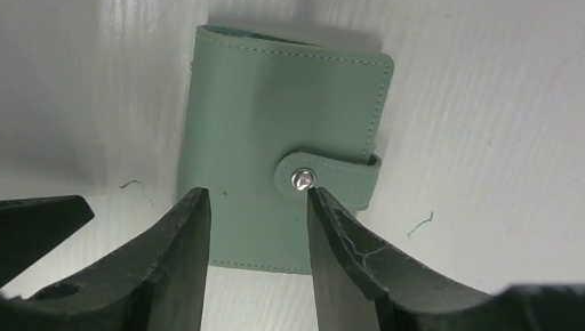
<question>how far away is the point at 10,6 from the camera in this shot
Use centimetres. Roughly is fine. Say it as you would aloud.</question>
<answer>eighteen centimetres</answer>
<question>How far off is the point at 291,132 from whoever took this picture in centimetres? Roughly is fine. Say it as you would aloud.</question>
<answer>twenty centimetres</answer>
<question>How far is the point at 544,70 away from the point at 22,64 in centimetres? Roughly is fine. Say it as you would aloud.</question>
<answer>twenty-one centimetres</answer>
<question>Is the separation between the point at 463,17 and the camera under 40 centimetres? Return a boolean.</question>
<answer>true</answer>
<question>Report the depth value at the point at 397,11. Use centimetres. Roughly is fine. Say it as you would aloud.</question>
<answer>nineteen centimetres</answer>
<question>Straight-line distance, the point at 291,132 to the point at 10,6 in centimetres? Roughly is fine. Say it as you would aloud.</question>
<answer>twelve centimetres</answer>
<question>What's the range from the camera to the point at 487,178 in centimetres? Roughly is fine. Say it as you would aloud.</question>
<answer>twenty-three centimetres</answer>
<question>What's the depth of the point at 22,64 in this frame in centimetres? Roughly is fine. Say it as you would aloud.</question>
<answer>nineteen centimetres</answer>
